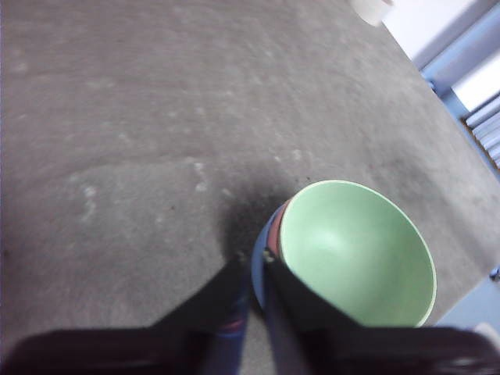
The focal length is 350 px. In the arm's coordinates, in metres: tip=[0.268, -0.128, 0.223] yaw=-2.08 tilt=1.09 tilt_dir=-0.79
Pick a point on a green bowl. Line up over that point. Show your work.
Green bowl: pixel (355, 255)
Where the gripper would land: (130, 369)
Error right in the picture ≈ 0.208 m
Error up in the picture ≈ 0.125 m
Picture right, in the arm's axes = (cos(yaw), sin(yaw)) = (cos(-2.08), sin(-2.08)) = (-0.487, -0.873)
Picture up, in the arm's axes = (-sin(yaw), cos(yaw)) = (0.873, -0.487)
Move = error right · picture right + error up · picture up = 0.208 · (-0.487, -0.873) + 0.125 · (0.873, -0.487) = (0.008, -0.242) m
Goal = tip + move = (0.268, -0.128) + (0.008, -0.242) = (0.276, -0.370) m
Length of the move = √(0.008² + (-0.242)²) = 0.242 m
Already lined up (within 0.02 m)? 0.242 ≥ 0.02, so no
